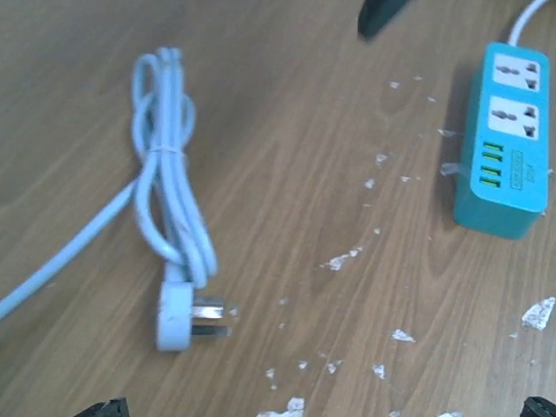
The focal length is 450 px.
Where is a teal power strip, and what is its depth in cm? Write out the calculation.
Location: (503, 181)
Edge pixels: (465, 135), (548, 147)
Size in the image = √((548 − 465)² + (147 − 135)²) = 84 px
Actual size ≈ 5.4 cm
Distance from the camera = focal length × actual size / size in the image = 450 × 5.4 / 84 = 28.9 cm
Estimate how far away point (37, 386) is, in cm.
23.3
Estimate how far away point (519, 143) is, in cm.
29.6
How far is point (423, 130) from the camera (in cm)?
33.8
